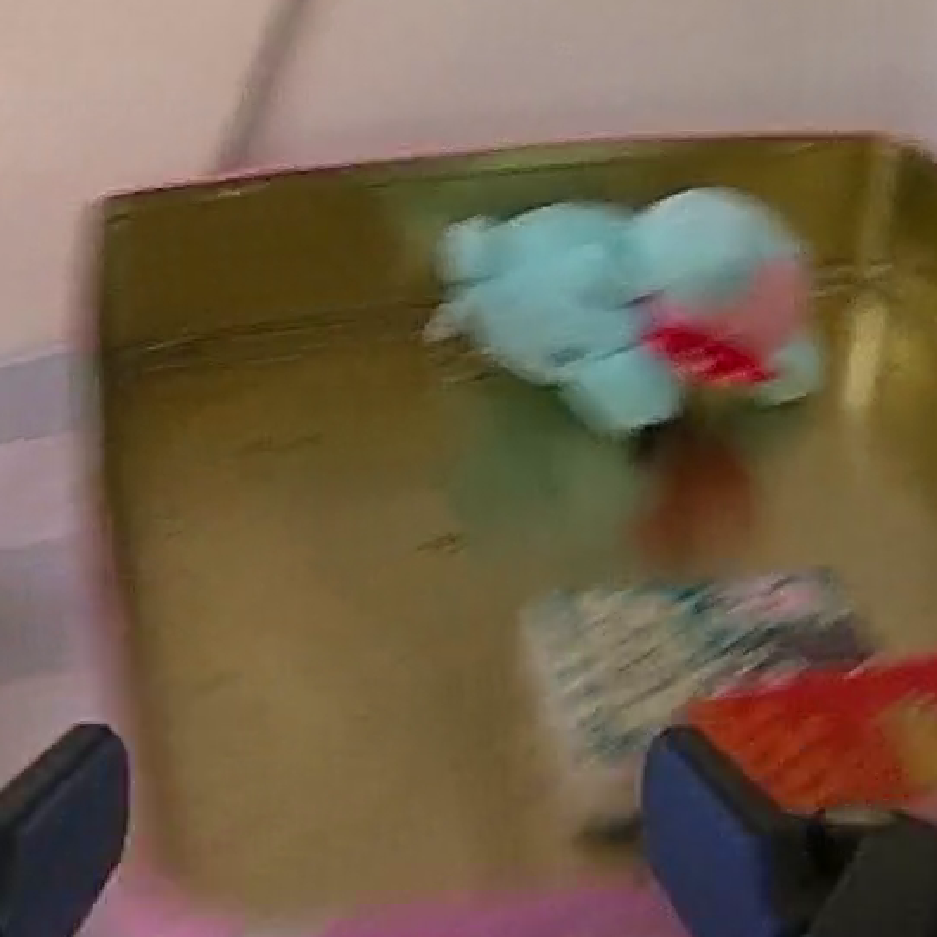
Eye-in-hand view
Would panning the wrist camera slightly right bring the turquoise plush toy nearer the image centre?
Yes.
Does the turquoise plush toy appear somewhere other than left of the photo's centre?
Yes.
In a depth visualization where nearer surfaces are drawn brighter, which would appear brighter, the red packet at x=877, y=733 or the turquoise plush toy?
The red packet.
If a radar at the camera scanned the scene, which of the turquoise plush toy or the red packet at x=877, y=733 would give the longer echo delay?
The turquoise plush toy.
